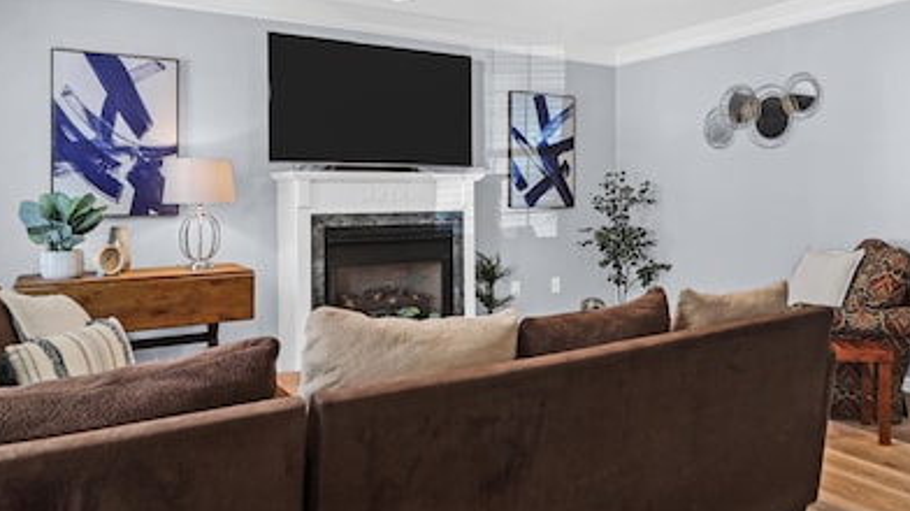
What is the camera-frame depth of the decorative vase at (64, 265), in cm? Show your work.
Opposite edges: (38, 264), (84, 264)
Physical size across the line of sight ≈ 22.6 cm
Apparent size = 84 - 38 = 46 px
Focal length ≈ 720 px
Depth = focal length × physical size / apparent size = 720 × 22.6 / 46 = 353.7 cm
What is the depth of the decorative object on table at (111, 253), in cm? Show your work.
Opposite edges: (110, 225), (116, 275)
Physical size across the line of sight ≈ 26.2 cm
Apparent size = √((116 - 110)² + (275 - 225)²) = 50 px
Depth = focal length × physical size / apparent size = 720 × 26.2 / 50 = 377.3 cm
